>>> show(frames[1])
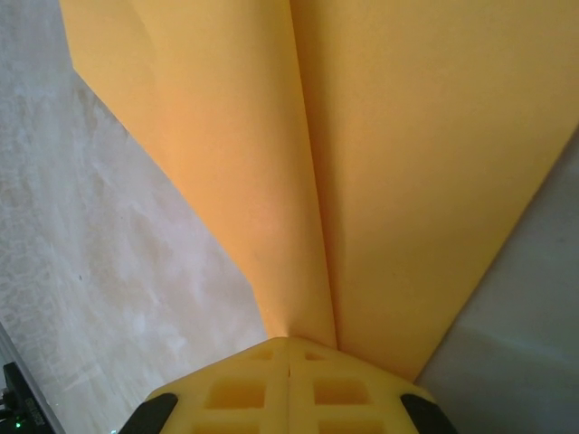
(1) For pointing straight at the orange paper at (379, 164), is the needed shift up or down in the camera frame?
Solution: Up.
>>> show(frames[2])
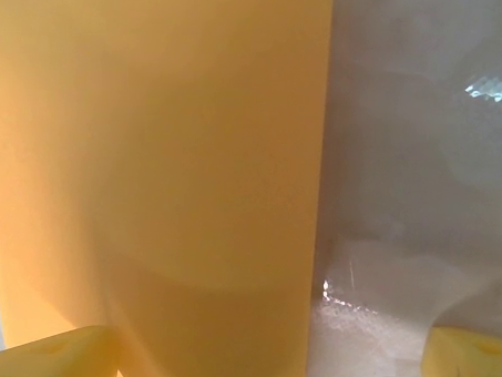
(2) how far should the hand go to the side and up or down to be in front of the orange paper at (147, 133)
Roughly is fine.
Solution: 1in to the left, then 2in up.
